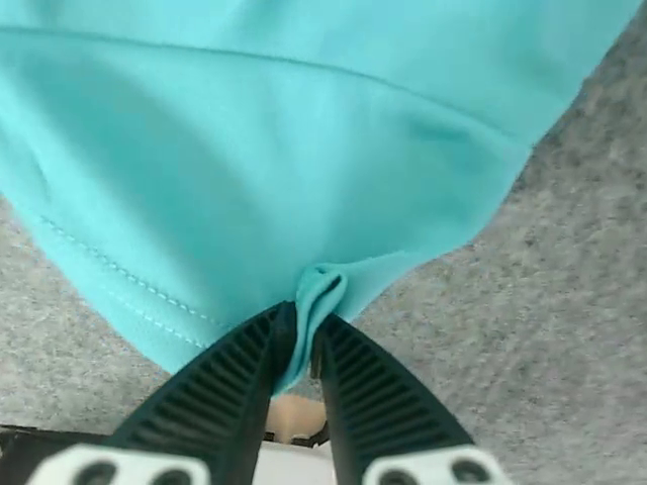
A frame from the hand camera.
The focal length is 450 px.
Prompt: Give the depth of point <490, 63> relative to the camera.
Response: 12.3 centimetres.

Prompt: Assess if point <37, 216> is at a larger distance from the camera than point <66, 22>. True or false?
Response: True

Prompt: For point <346, 199> and point <510, 461>, whose distance to the camera is larger?
Response: Point <510, 461> is deeper.

Prompt: Where along the depth axis is point <396, 110>, counting from the camera?
Response: It's about 13.1 centimetres away.

Prompt: Give me the depth of point <390, 417>.
Response: I'd say 8.8 centimetres.

Prompt: I need the actual distance from point <37, 216> to point <346, 199>, not the on-screen one.
Response: roughly 10.6 centimetres

